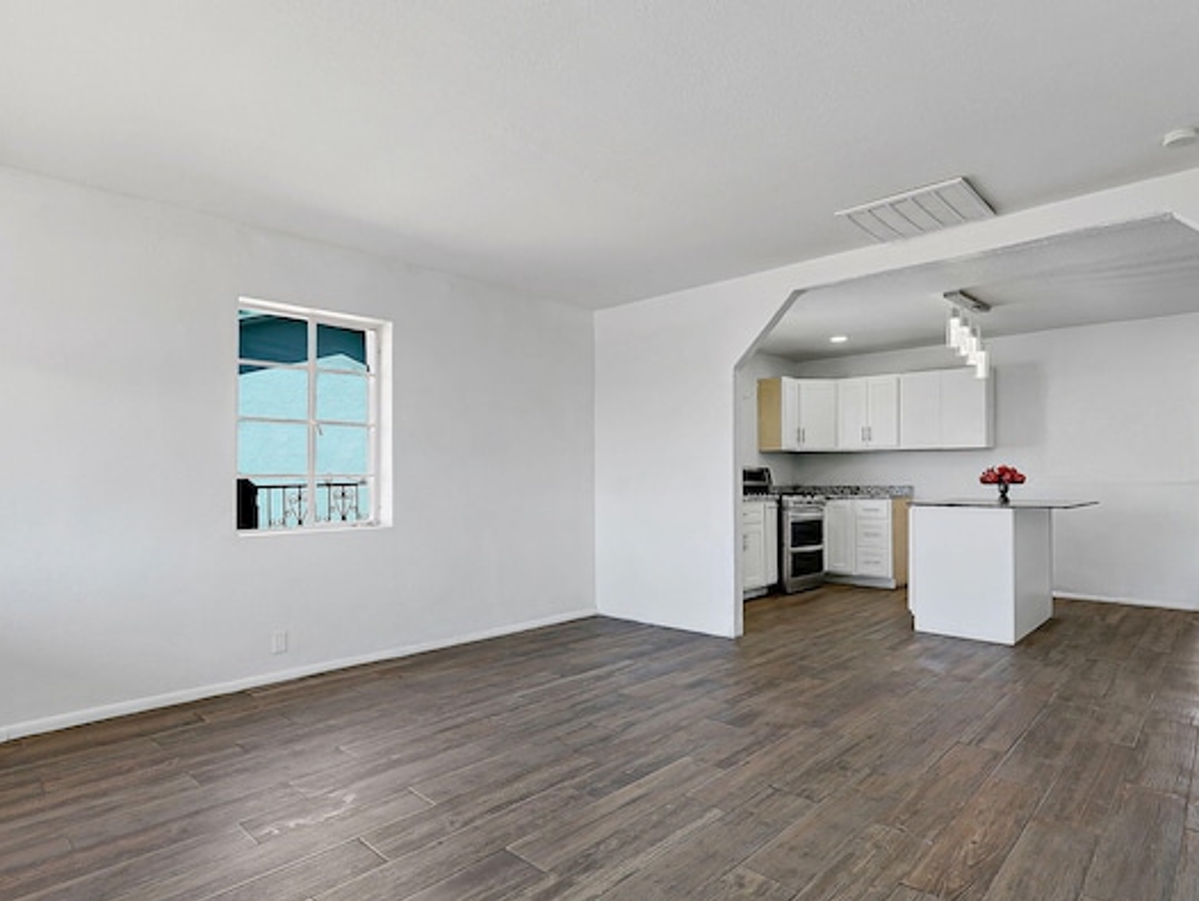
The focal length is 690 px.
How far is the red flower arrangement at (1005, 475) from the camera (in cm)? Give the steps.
Endpoints: (979, 476), (1026, 477)
Physical size ≈ 36.6 cm
Size in pixels = √((1026 - 979)² + (477 - 476)²) = 47 px
Depth = focal length × physical size / size in pixels = 690 × 36.6 / 47 = 537.3 cm
